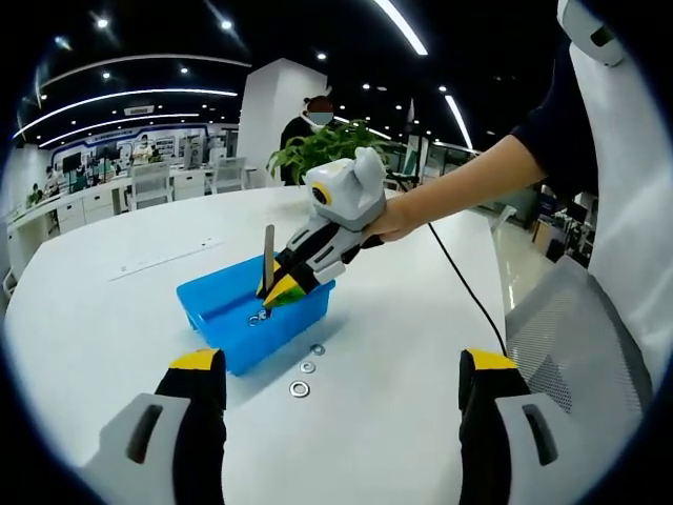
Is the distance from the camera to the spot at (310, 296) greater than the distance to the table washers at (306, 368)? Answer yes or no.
Yes
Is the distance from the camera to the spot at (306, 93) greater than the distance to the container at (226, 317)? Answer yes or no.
Yes
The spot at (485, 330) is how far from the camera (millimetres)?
About 284mm
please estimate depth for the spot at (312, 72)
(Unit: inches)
About 114.9in
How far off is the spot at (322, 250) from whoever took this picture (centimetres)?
About 24.5cm
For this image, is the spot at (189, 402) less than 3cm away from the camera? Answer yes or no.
No
